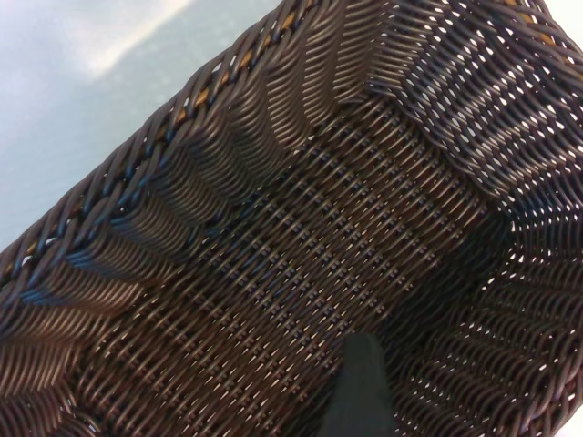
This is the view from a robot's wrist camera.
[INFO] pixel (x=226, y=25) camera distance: 248 mm
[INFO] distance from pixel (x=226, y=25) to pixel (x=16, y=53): 101 mm
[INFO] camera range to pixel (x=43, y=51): 230 mm
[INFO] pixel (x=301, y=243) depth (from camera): 240 mm
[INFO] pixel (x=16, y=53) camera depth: 227 mm
